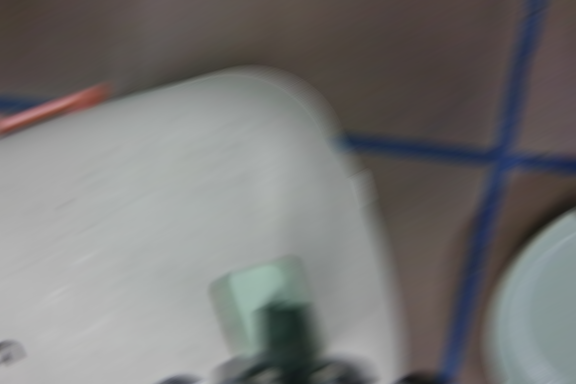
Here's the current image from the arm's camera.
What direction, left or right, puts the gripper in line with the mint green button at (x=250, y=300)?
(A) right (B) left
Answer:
(B) left
